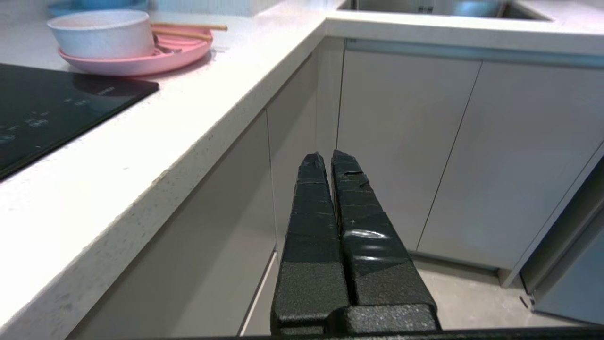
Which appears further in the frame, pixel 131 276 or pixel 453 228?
pixel 453 228

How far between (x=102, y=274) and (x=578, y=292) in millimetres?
1225

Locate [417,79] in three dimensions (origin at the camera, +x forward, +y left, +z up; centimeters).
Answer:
(74.2, -29.2, 22.6)

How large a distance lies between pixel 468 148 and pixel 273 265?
0.590 meters

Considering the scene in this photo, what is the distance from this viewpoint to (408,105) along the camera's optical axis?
78.6cm

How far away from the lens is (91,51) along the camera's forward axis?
1.153 ft

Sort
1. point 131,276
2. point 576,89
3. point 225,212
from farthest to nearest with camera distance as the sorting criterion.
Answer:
point 576,89 > point 225,212 > point 131,276

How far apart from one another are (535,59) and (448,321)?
0.795 meters

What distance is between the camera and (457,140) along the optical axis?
0.804 meters

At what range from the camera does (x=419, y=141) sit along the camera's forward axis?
83.5 centimetres

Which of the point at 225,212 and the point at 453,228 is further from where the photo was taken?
the point at 453,228

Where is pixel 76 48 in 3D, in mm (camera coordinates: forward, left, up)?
(351, 251, 140)

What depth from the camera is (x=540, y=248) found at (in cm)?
98.6

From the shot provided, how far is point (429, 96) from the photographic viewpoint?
759 millimetres

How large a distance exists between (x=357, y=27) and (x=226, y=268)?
577 millimetres

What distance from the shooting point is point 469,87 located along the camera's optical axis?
2.365ft

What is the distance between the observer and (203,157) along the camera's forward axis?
0.916ft

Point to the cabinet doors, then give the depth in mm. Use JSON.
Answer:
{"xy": [401, 141], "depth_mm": 850}
